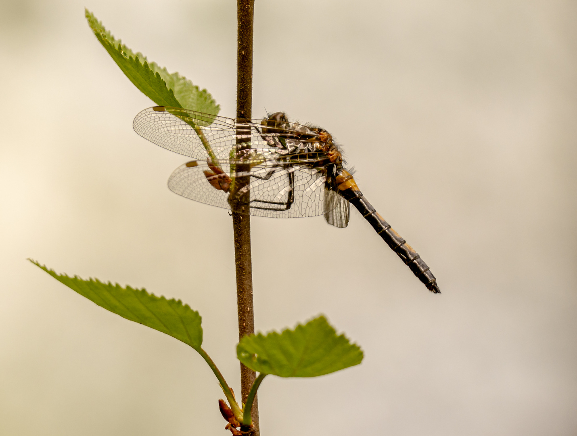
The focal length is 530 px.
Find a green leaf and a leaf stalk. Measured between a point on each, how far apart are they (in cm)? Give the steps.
Green leaf: at (139, 308), depth ≈ 7.0 cm
Leaf stalk: at (251, 399), depth ≈ 7.3 cm
Gap in the image plane ≈ 2.0 cm
Depth gap = 7.3 - 7.0 = 0.3 cm
Total distance = √(gap in the image plane² + depth gap²) = √(2.0² + 0.3²) = 2.0 cm
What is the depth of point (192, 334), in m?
0.075
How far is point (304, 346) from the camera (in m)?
0.061
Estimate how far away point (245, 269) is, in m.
0.085
